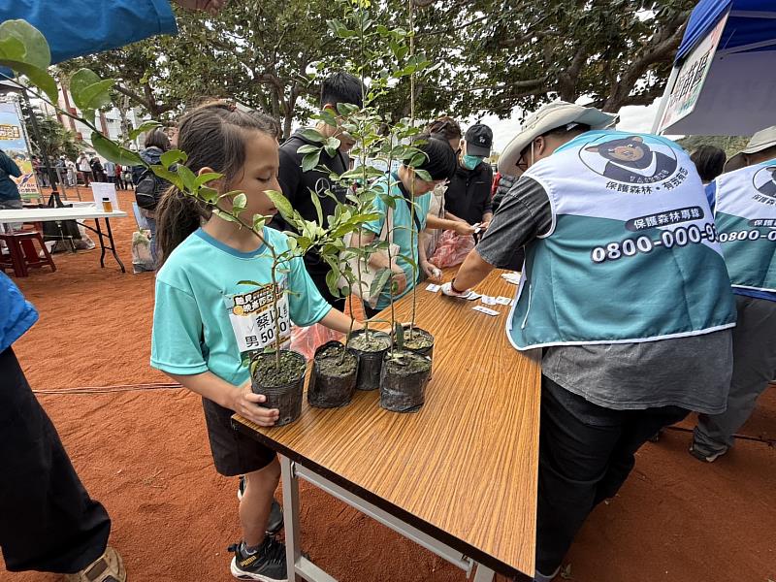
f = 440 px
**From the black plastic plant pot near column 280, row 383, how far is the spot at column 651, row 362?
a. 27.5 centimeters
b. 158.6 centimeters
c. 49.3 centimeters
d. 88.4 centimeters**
d.

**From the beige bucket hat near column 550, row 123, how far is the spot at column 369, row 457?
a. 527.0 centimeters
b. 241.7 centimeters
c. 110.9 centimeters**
c.

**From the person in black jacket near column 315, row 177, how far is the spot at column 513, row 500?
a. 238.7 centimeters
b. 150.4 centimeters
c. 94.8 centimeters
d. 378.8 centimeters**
b.

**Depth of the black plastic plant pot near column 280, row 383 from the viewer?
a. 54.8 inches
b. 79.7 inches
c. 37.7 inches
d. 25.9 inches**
c.

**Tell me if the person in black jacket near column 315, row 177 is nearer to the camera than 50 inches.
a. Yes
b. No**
b.

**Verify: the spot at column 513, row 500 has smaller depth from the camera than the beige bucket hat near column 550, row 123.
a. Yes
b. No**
a.

